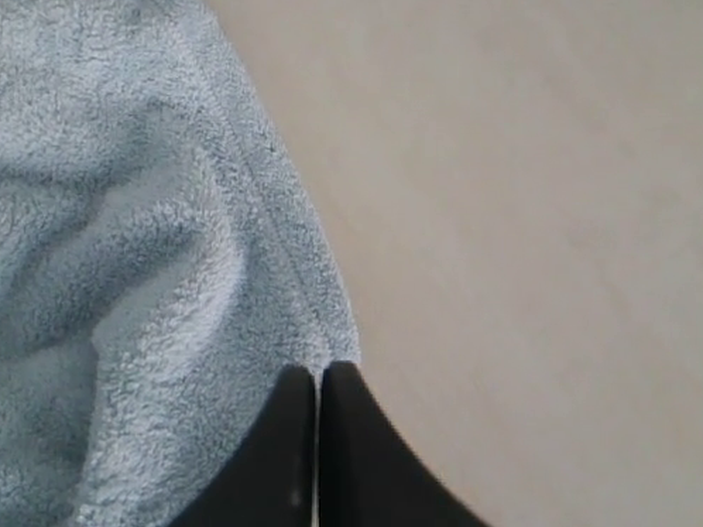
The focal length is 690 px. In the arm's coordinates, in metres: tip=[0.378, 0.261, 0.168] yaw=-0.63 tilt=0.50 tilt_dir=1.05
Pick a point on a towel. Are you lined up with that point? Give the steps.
Towel: at (105, 269)
Spot straight below the gripper: (334, 365)
Gap right in the image ≈ -0.089 m
Gap up in the image ≈ 0.035 m
Image right, in the arm's axes = (cos(yaw), sin(yaw)) = (cos(-0.63), sin(-0.63)) = (0.808, -0.589)
Image up, in the arm's axes = (-sin(yaw), cos(yaw)) = (0.589, 0.808)
Move = gap right × image right + gap up × image up = -0.089 × (0.808, -0.589) + 0.035 × (0.589, 0.808) = (-0.051, 0.081) m
Goal = tip + move = (0.378, 0.261) + (-0.051, 0.081) = (0.327, 0.342) m
Distance to move = √((-0.051)² + 0.081²) = 0.096 m
Lined up (within 0.02 m)? 0.096 ≥ 0.02, so no
